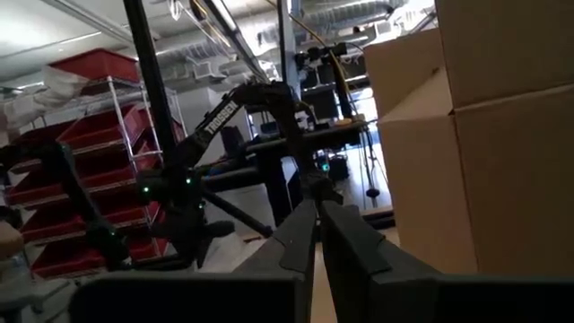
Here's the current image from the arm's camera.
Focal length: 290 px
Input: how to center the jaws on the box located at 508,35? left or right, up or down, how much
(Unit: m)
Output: right: 0.143; up: 0.068
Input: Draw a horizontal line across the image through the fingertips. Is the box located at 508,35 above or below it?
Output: above
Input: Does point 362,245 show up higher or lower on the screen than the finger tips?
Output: lower
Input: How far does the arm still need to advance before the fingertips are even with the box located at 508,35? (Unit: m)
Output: 0.122
